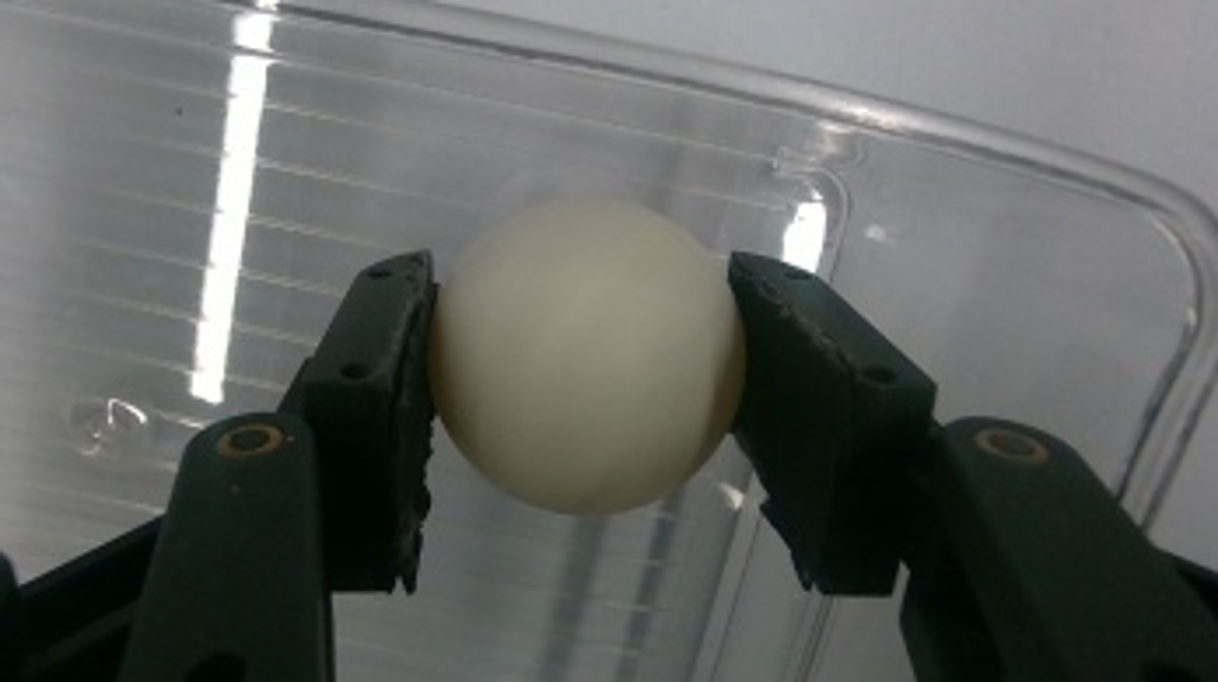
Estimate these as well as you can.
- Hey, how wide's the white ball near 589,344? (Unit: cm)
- 3.6 cm
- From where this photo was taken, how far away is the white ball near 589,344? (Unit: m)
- 0.077 m
